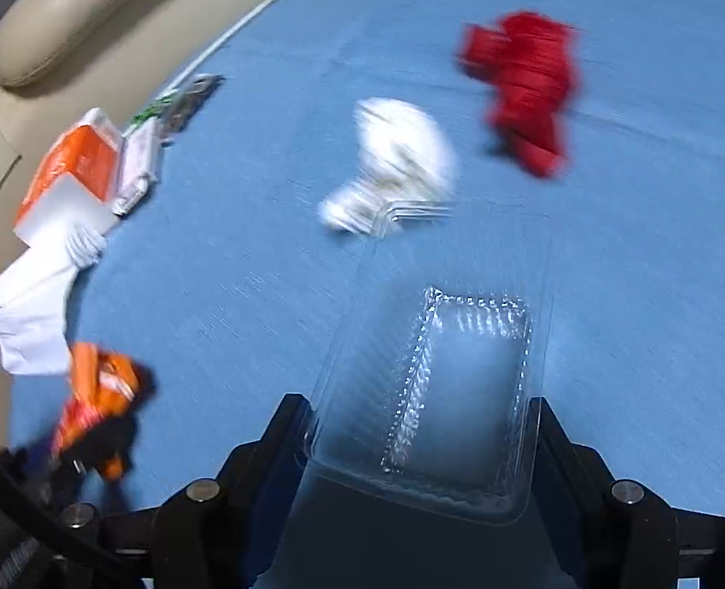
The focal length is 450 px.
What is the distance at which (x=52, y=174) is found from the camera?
29.3 centimetres

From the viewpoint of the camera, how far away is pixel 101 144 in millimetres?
358

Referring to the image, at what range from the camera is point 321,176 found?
0.804ft

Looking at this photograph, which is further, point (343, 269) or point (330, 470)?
point (343, 269)

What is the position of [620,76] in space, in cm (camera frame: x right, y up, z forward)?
(13.8, 11.9, 19.3)

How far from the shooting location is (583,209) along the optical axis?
166 mm

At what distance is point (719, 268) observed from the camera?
12.8 centimetres

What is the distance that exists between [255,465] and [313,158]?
206 mm

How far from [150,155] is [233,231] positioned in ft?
0.548

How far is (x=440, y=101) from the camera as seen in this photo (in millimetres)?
238

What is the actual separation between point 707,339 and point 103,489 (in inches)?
11.34

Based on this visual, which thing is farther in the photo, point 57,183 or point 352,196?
point 57,183

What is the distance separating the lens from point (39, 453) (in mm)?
243

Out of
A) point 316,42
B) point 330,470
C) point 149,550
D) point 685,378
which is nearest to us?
point 149,550

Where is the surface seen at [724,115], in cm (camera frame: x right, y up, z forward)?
(17.5, 8.8, 15.4)

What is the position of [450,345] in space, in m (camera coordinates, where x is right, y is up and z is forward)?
(0.030, -0.018, 0.154)

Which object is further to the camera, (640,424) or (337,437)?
(337,437)

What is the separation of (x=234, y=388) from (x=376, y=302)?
0.077 metres

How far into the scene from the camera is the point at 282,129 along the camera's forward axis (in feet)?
0.961

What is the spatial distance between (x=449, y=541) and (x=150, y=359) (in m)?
0.185

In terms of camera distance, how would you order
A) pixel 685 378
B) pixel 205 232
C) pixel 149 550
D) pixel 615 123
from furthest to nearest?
pixel 205 232, pixel 615 123, pixel 685 378, pixel 149 550

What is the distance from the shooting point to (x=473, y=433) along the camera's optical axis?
132 mm

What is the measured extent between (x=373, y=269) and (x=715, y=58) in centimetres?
23.3
